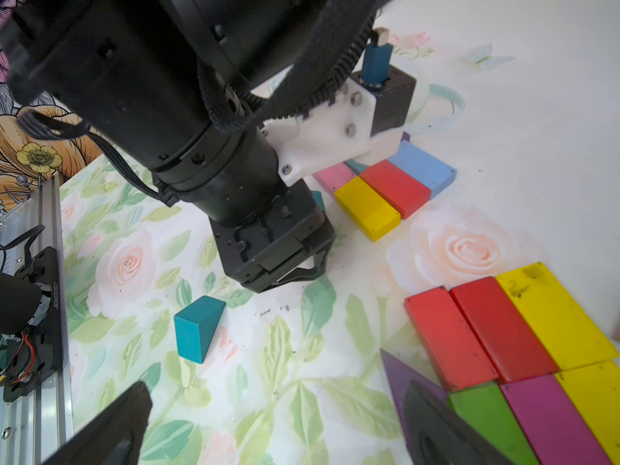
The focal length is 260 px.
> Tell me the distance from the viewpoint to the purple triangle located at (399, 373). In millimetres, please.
161 mm.
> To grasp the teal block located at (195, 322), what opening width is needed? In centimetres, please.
3.8 cm.
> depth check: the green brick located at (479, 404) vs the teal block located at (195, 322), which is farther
The teal block.
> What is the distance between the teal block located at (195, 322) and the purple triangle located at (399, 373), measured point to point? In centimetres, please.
16.3 cm.
